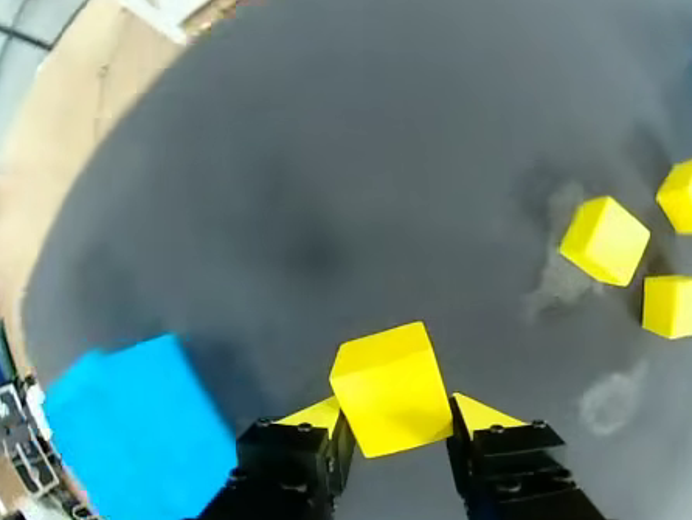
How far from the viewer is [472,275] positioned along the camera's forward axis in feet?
0.498

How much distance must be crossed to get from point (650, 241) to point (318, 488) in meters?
0.201

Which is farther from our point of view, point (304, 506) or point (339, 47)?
point (339, 47)

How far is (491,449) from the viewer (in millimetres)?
67

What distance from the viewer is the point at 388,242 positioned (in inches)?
6.29

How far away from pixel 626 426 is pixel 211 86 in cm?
34.8

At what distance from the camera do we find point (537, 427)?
0.071 meters

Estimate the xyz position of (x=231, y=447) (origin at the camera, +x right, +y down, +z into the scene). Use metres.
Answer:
(-0.078, 0.117, 0.176)

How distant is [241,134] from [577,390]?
0.244 meters

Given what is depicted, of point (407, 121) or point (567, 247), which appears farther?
point (407, 121)

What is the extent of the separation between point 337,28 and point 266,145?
0.268 feet

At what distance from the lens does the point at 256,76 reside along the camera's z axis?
171 millimetres

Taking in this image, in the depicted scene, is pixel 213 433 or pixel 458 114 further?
pixel 213 433

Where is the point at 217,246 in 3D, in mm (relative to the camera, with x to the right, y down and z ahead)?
(-75, -9, 181)

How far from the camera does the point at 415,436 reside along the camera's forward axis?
91mm

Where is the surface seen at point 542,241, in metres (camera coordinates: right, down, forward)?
(0.097, -0.010, 0.142)

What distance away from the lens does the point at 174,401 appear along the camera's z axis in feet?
0.519

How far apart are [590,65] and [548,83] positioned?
37 millimetres

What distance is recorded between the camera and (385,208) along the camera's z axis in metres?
0.159

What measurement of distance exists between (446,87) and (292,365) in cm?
17.1

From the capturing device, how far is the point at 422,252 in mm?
156
